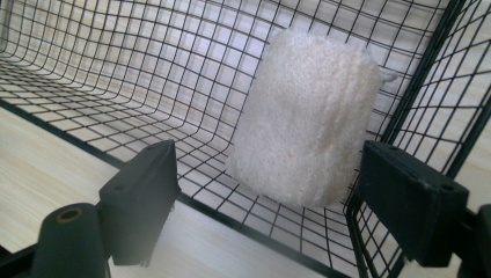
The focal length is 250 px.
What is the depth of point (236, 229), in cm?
10.6
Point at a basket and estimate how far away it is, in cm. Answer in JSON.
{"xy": [129, 73], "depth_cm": 21.1}
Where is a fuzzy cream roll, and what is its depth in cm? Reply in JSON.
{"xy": [293, 159], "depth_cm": 11.2}
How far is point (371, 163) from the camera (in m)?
0.089
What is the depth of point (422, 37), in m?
0.144
